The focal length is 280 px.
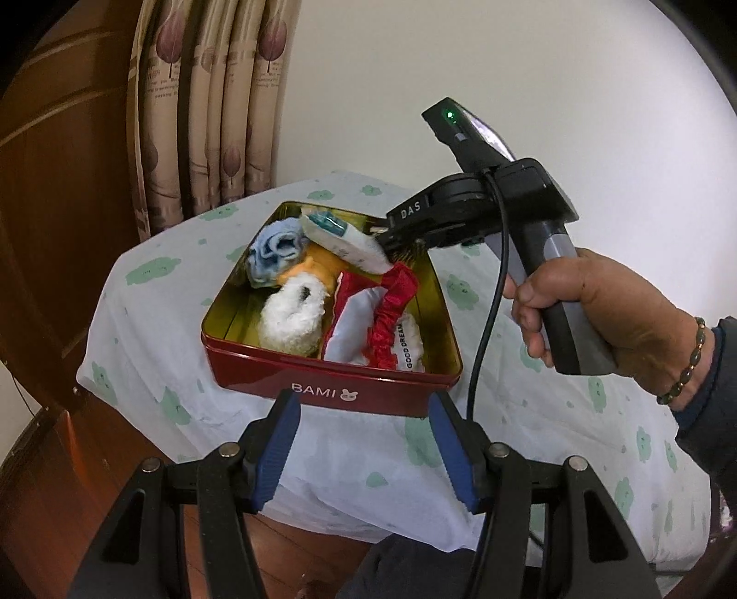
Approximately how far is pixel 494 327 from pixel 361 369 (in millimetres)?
223

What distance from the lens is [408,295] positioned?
217 mm

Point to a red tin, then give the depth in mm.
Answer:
[332,392], 179 mm

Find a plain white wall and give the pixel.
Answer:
(506,69)

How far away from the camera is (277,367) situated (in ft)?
0.529

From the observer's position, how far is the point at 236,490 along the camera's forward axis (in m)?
0.061

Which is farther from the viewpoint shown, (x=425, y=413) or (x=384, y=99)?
(x=384, y=99)

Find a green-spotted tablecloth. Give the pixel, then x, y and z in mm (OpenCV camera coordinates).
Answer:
[152,332], at (-198, 15, 210)

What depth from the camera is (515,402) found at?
0.241 metres

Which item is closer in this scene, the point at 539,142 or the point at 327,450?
the point at 327,450

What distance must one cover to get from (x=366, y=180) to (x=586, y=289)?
60.8cm

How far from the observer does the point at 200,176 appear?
0.557 metres

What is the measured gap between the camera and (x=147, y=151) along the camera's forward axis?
0.393m

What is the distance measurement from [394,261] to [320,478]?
0.621ft

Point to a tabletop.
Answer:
(529, 414)

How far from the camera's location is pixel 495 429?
0.213m

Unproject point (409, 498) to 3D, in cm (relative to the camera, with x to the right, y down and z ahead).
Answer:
(3.1, 12.4, 16.2)

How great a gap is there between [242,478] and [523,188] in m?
0.183

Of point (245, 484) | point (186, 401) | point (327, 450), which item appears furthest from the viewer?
point (186, 401)

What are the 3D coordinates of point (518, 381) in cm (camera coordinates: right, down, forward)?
(16.3, 6.9, 26.3)

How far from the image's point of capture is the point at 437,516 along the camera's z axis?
15.5cm
